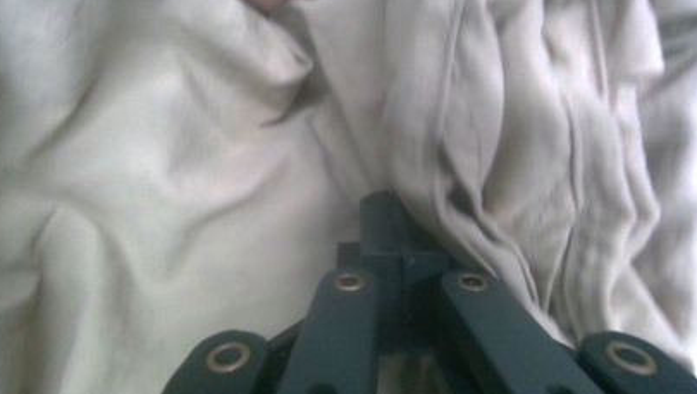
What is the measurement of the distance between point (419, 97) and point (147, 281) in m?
0.087

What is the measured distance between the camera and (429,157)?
0.291 feet

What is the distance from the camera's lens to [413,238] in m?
0.086

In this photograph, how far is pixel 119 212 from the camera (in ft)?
0.333

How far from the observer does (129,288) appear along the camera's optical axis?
100mm

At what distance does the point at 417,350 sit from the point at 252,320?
0.166 ft

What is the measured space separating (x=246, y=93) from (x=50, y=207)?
0.201 feet

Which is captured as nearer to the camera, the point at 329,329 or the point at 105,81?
the point at 329,329

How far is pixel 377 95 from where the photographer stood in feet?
0.356

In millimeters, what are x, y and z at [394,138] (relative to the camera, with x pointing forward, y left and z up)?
(91, -11, 14)

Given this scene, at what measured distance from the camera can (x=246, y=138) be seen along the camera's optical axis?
0.410ft

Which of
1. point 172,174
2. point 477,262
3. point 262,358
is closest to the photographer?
point 262,358

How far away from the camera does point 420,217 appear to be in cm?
9.0

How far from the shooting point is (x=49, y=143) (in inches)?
3.83

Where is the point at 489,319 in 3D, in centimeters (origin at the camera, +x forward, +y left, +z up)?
(6.3, -2.4, -2.1)

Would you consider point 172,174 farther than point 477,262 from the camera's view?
Yes

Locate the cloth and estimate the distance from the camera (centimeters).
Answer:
(160, 166), 10.6 centimeters

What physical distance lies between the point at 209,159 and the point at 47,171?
0.040 metres
